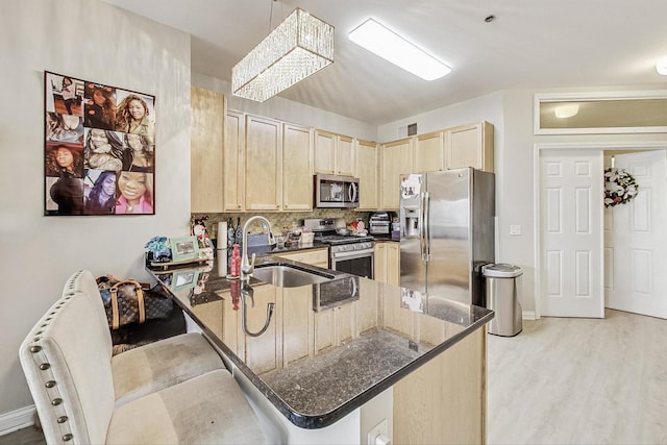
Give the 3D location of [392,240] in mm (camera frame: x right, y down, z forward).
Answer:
(834, 251, 4238)

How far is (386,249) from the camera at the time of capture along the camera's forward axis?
14.0ft

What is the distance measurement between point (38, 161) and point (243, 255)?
1451 mm

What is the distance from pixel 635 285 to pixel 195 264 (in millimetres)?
5381

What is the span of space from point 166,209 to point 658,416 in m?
3.74

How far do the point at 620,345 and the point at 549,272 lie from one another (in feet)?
3.49

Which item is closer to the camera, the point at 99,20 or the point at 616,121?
the point at 99,20

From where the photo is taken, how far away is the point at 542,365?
2.58 metres

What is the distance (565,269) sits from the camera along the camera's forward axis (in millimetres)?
3836

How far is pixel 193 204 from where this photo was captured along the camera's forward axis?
2.83m

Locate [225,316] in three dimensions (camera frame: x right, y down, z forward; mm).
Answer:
(-422, 367, 1170)

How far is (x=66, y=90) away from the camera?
197 centimetres

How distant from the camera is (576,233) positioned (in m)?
3.80

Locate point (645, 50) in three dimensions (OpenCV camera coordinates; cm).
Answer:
(296, -163, 284)

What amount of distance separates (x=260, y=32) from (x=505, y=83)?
9.46 feet

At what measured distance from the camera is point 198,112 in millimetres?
2855

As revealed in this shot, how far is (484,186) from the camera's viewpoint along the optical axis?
11.6 ft

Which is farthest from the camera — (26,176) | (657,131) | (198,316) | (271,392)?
(657,131)

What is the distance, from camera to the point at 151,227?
2344 mm

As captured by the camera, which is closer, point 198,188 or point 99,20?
point 99,20

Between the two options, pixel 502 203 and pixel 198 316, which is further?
pixel 502 203

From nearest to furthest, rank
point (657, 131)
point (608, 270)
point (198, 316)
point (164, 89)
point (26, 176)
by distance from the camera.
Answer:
1. point (198, 316)
2. point (26, 176)
3. point (164, 89)
4. point (657, 131)
5. point (608, 270)

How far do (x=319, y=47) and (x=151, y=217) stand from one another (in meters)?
1.77
